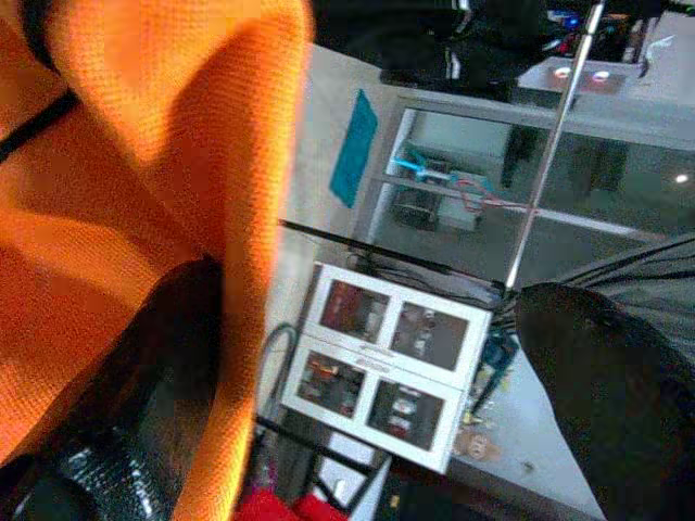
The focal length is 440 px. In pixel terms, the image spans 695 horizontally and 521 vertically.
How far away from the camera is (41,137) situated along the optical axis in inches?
3.97

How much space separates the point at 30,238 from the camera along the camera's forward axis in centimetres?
10.2

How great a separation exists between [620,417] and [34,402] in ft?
0.35

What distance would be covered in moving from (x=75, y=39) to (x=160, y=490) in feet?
0.21

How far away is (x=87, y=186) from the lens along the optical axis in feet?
0.33

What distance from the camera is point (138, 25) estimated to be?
6.5 cm

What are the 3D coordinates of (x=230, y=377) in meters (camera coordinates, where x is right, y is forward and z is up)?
(-0.023, 0.087, -0.024)

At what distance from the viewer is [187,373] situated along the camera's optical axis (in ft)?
0.23

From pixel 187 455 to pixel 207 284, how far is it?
2.9cm

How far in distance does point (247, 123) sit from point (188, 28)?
0.02 metres

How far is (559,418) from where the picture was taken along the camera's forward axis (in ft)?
0.27

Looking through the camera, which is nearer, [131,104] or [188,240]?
[131,104]

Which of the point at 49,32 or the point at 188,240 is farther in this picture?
the point at 188,240

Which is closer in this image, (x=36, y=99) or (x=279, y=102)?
(x=279, y=102)

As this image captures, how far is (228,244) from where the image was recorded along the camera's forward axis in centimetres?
7.9

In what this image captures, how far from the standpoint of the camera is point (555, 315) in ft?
0.29

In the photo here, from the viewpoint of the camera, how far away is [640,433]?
6.4cm

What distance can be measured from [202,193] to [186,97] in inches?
0.71

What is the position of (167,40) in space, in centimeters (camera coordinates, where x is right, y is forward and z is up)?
(-2.7, 6.7, 3.3)

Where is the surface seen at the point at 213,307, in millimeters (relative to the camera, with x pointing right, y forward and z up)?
(-25, 81, -9)
